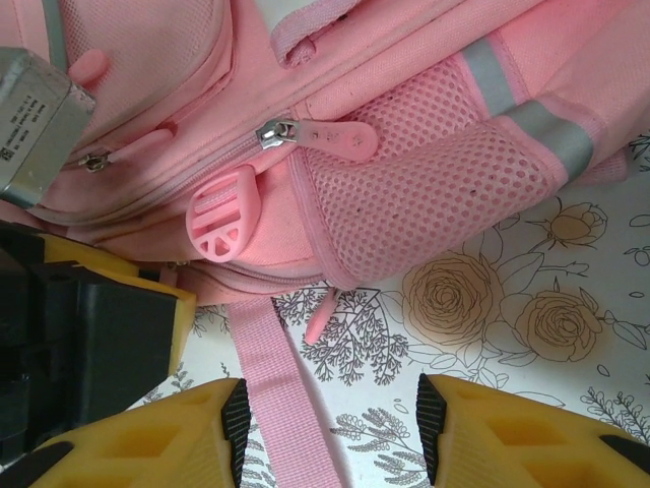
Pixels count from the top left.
Operator: I need to know which of the point at (438, 424) and the point at (421, 371) is farther from the camera.
Robot: the point at (421, 371)
Operator: Has the point at (197, 34) got more than 10 inches of space between it and the camera?
Robot: no
Operator: I need to know: is the point at (616, 273) over 4 inches from the camera?
Robot: yes
Operator: The point at (69, 307): less than 10 inches from camera?
Robot: yes
Operator: The point at (275, 101) from the point at (312, 197), distance?
Robot: around 1.6 inches
Operator: At what distance from the camera does the point at (275, 101) appear?
Robot: around 6.1 inches
Operator: Can you tell how far the point at (312, 197) is from the camera?
Robot: around 5.9 inches
